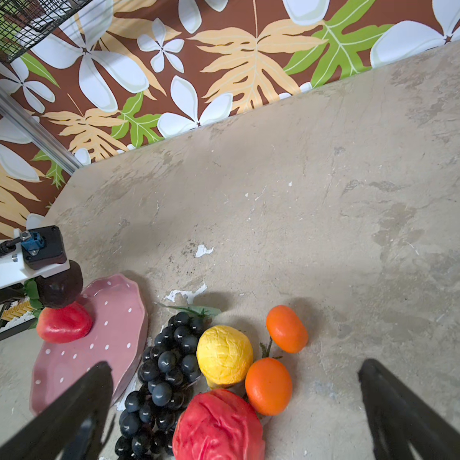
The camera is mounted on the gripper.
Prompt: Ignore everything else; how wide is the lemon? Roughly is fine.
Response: The true width of the lemon is 5 centimetres.

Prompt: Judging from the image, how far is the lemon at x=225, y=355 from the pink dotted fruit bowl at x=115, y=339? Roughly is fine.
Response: Between the lemon at x=225, y=355 and the pink dotted fruit bowl at x=115, y=339, the distance is 20 centimetres.

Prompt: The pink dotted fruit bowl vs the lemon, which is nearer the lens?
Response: Looking at the pink dotted fruit bowl and the lemon, the camera sits closer to the lemon.

